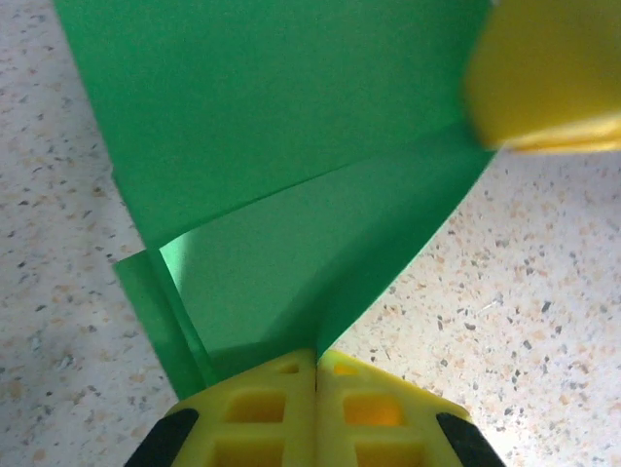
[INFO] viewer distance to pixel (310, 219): 13.9 cm.
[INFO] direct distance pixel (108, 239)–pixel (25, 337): 3.7 cm.
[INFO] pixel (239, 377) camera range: 7.6 cm.
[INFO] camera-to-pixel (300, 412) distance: 6.4 cm.
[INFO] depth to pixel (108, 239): 12.7 cm.
